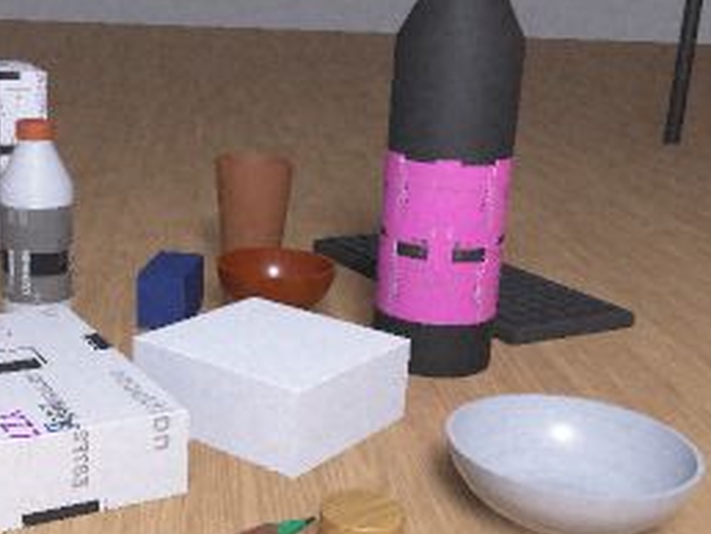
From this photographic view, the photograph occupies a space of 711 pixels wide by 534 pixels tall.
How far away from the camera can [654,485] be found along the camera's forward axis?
58.8 cm

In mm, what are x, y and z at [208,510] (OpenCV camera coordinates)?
(-78, 128, 548)

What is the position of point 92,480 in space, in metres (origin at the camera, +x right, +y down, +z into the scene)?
(-0.135, 0.109, 0.528)

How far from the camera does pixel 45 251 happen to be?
798mm

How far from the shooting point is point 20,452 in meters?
0.502

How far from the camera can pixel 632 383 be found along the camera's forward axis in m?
0.781

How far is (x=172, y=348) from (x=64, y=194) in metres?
0.234

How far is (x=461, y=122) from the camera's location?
28.12 inches

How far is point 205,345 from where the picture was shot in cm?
63.5

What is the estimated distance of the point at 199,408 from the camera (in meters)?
0.621

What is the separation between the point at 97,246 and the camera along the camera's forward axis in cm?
104.6

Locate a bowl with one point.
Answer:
(276, 265)

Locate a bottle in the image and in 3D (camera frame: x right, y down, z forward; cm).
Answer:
(37, 224), at (-24.3, -3.3, 79.0)
